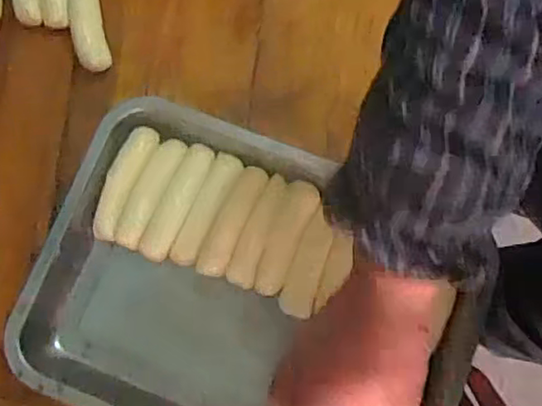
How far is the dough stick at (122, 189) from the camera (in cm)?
55.3
